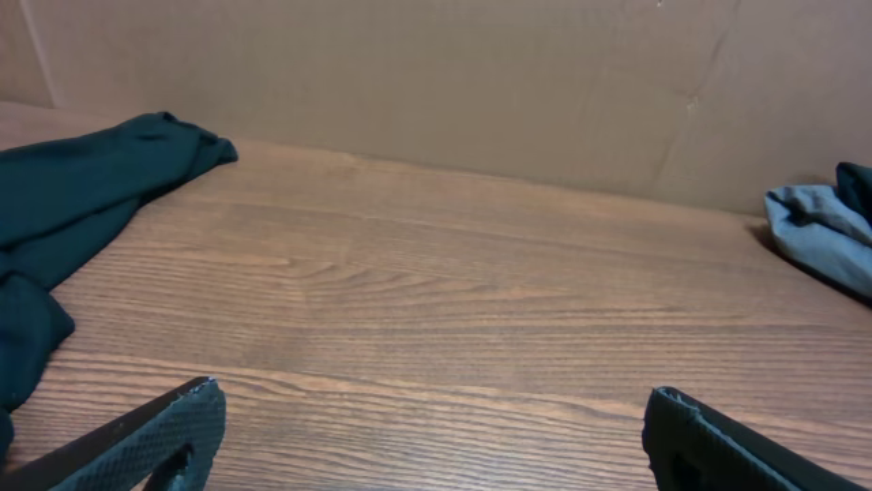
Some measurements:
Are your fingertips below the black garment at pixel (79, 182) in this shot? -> yes
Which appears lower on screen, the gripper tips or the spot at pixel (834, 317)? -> the gripper tips
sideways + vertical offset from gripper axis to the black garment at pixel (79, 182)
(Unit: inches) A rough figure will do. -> left by 12 in, then down by 2 in
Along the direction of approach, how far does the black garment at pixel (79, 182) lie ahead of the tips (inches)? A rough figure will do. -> ~12 in
